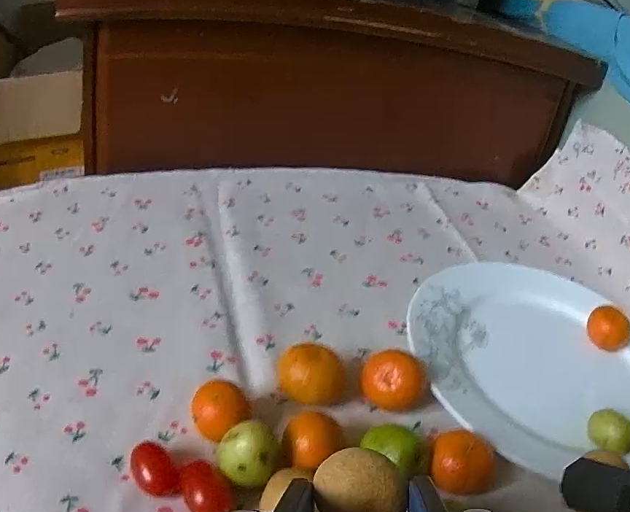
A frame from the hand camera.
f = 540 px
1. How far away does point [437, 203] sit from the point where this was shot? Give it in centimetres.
49.3 centimetres
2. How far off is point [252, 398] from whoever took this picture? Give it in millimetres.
275 millimetres
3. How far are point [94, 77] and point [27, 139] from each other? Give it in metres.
0.190 metres
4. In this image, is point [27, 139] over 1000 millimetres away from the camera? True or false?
False
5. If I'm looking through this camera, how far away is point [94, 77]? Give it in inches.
16.3 inches
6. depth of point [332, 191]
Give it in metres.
0.475 metres
